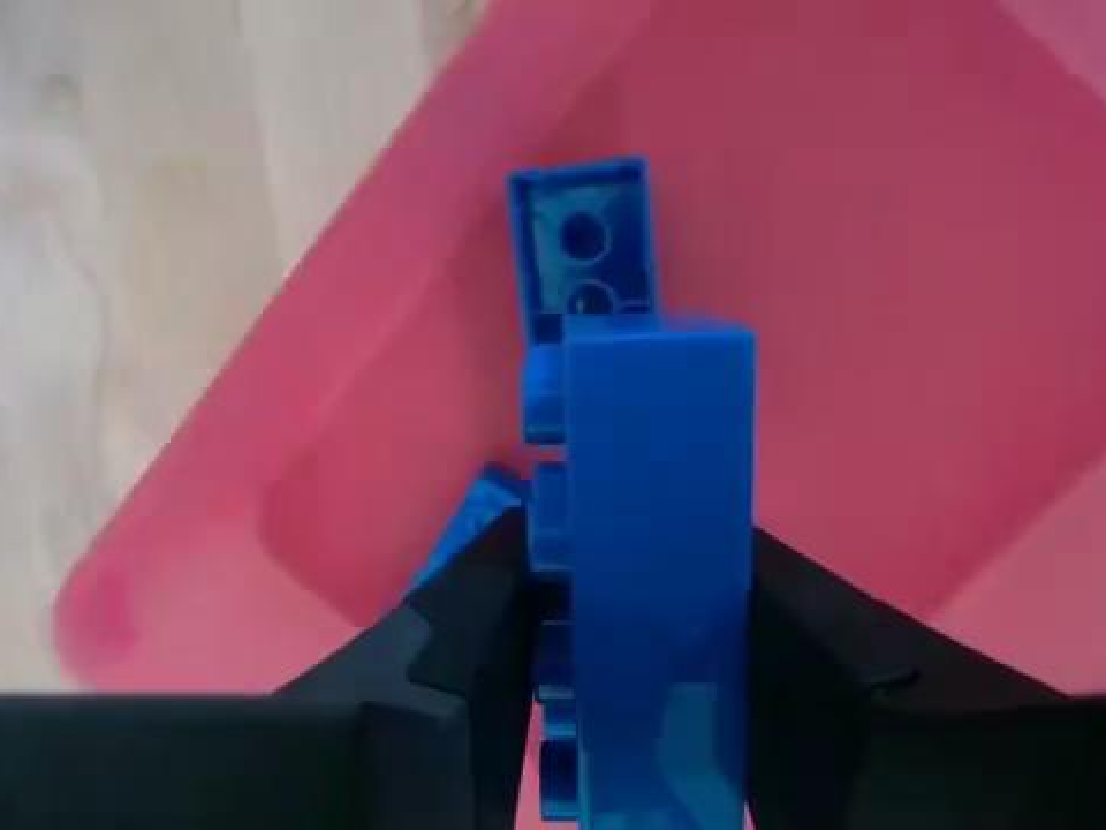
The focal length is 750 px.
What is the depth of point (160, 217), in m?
0.198
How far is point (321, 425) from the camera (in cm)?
20.4
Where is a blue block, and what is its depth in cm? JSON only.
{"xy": [577, 206], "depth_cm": 15.6}
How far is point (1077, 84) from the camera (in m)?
0.173
